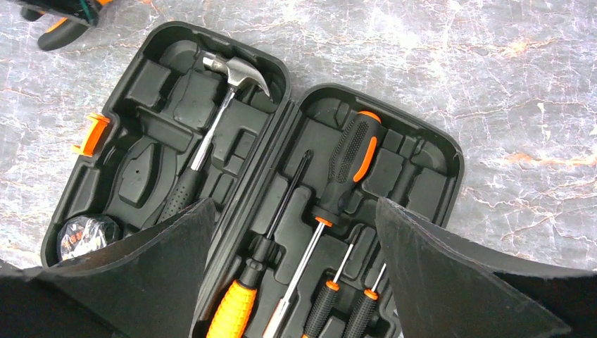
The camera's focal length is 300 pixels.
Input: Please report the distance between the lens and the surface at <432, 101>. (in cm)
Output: 27.2 cm.
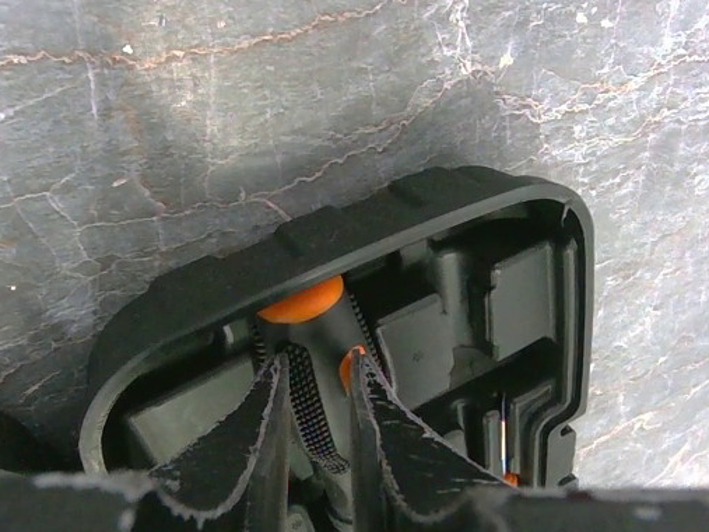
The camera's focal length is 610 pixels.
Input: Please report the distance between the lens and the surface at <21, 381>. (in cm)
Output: 14.6 cm.
